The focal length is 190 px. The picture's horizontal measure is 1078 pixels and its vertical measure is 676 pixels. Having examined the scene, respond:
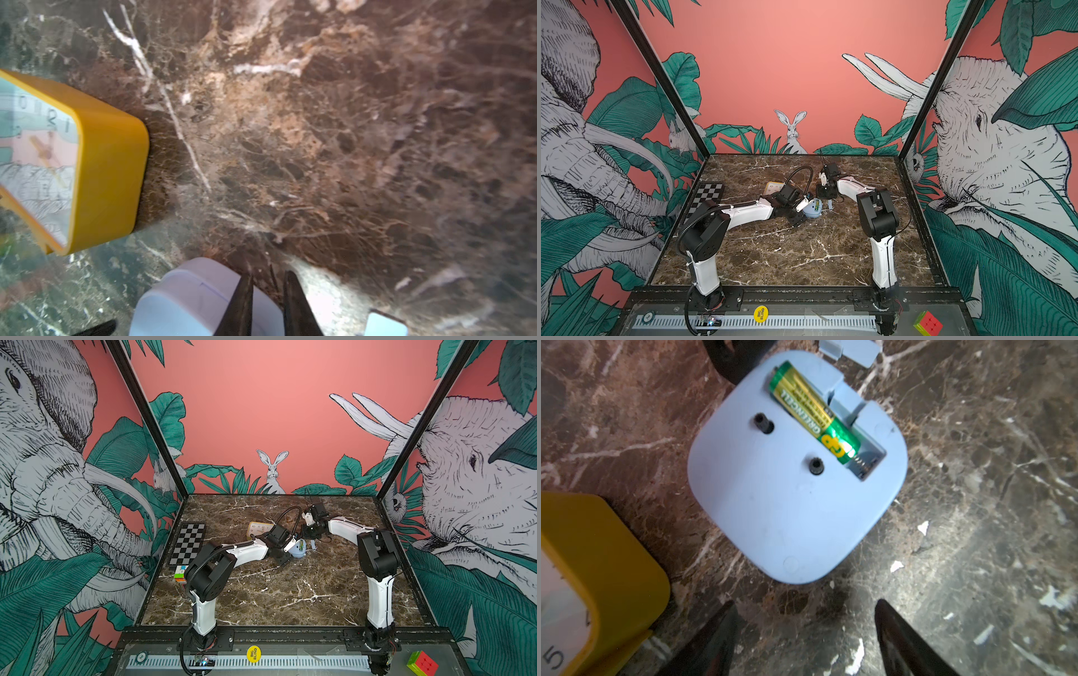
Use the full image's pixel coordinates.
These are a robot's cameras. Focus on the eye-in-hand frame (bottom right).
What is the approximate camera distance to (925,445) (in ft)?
0.396

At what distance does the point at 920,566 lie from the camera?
11.6cm

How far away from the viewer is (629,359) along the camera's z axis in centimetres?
13.8

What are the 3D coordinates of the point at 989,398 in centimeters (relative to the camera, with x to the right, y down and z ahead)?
(11.9, -6.3, 12.0)

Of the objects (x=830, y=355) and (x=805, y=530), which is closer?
(x=805, y=530)

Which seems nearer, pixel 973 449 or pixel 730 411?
pixel 730 411

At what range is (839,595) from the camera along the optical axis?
0.387ft

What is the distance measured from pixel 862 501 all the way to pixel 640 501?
147 millimetres

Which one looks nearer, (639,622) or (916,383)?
(639,622)

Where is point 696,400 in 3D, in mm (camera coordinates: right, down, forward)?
(-76, -68, 133)

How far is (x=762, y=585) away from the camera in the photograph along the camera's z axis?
121 mm

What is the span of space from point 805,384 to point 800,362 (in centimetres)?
1.3

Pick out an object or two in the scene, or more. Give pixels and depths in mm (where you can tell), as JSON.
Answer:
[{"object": "worktop", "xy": [977, 513], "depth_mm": 116}, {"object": "yellow clock", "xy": [599, 557], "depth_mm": 98}, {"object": "spring", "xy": [860, 463], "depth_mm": 84}, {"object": "small blue cover", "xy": [848, 348]}, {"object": "blue alarm", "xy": [773, 513], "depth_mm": 83}]

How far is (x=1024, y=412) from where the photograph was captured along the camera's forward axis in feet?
0.389

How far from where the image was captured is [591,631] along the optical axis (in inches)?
3.27

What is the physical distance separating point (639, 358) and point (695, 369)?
4.4cm

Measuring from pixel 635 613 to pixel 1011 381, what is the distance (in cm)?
25.7

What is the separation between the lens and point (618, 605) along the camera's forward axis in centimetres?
9.2
